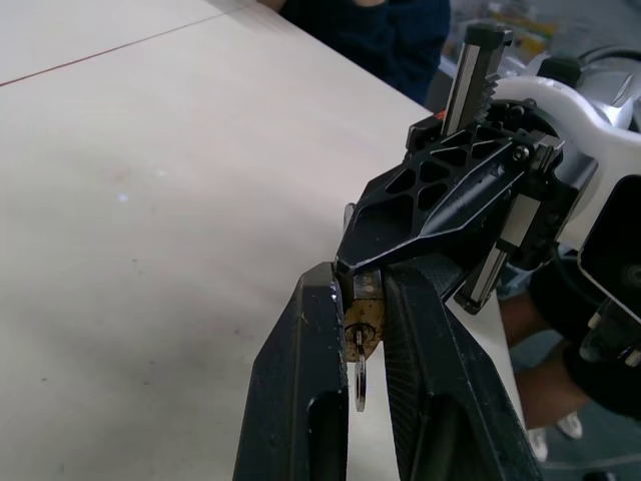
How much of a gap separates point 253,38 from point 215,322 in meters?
0.40

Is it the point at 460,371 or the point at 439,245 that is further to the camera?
the point at 439,245

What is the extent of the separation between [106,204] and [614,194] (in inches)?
8.61

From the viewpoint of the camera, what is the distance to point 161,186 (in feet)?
0.76

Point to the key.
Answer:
(359, 375)

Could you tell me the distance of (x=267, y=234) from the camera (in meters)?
0.25

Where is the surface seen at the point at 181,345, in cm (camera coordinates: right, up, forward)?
(-6.1, -4.6, 17.4)

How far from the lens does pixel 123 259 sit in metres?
0.19

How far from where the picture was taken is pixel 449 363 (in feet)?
0.21

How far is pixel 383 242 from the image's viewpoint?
0.300 feet

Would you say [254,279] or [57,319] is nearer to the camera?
[57,319]

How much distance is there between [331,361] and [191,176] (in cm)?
21.2

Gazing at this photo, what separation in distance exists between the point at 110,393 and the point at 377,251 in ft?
0.40

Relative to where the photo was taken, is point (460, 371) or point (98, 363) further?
point (98, 363)

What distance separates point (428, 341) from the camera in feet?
0.22

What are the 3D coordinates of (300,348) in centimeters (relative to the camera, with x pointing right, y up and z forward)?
(-0.3, -1.8, 6.5)

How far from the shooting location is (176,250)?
0.680ft

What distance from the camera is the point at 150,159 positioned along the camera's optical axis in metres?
0.24
